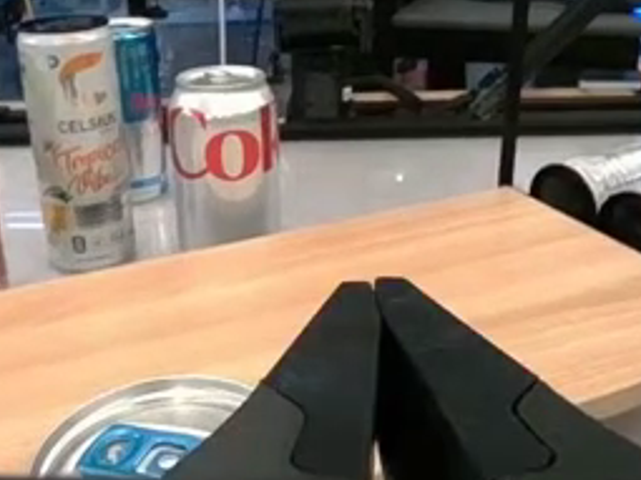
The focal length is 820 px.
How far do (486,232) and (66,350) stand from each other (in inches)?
9.29

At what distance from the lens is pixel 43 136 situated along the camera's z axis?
1.602 feet

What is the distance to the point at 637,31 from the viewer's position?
0.90 meters

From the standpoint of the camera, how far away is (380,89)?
2.817 feet

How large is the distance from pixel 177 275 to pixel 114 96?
5.71 inches

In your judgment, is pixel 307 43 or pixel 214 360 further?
pixel 307 43

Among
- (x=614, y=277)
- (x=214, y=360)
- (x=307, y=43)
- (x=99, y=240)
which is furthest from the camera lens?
(x=307, y=43)

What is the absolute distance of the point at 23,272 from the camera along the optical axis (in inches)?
20.66

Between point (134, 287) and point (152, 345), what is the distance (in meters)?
0.06

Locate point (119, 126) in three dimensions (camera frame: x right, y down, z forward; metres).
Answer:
(-0.128, -0.072, 0.507)

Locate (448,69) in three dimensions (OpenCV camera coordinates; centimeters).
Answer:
(16.4, -22.1, 104.3)

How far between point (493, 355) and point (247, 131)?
15.54 inches

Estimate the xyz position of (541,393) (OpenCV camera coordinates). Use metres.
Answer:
(0.019, 0.013, 0.074)

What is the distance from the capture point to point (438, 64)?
1.05m

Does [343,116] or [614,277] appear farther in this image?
[343,116]

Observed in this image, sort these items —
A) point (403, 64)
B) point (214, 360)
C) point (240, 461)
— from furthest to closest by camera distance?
point (403, 64)
point (214, 360)
point (240, 461)

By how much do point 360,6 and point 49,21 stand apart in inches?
11.74

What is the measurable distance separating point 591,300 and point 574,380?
2.72 inches

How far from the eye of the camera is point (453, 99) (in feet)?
2.71

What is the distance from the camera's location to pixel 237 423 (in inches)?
2.69

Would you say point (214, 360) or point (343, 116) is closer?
point (214, 360)

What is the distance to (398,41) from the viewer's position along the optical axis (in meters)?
1.04

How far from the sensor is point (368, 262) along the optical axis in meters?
0.43
